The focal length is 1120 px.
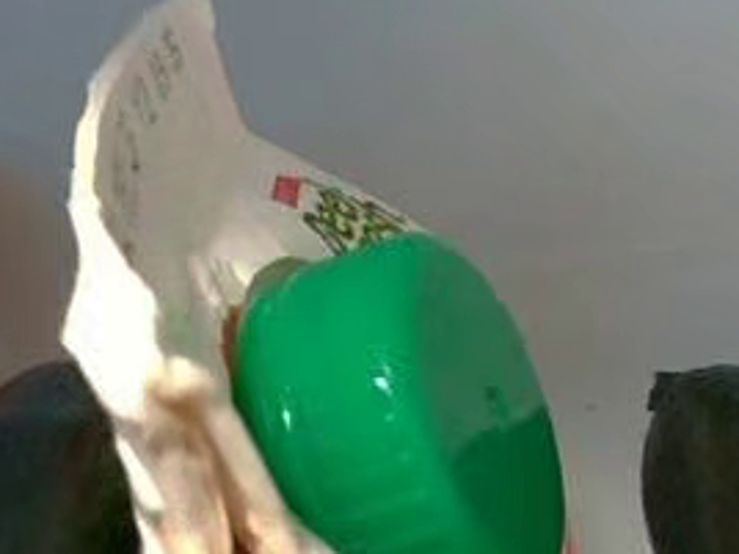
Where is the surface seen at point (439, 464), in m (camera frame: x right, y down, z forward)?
(0.005, 0.013, 0.075)

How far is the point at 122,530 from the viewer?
7.0cm

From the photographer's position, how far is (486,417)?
8.3cm

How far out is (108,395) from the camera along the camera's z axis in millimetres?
61

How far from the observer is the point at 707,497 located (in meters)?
0.08

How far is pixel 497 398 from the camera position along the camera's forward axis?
86 millimetres

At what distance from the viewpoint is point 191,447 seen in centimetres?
6.3

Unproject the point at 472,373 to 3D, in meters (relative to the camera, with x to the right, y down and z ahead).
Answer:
(0.008, 0.007, 0.084)

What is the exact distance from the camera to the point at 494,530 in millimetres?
79

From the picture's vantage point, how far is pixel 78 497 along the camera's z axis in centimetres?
6.7

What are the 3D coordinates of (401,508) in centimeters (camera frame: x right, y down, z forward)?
(0.2, 1.5, 7.4)

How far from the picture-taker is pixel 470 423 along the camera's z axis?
0.08 meters
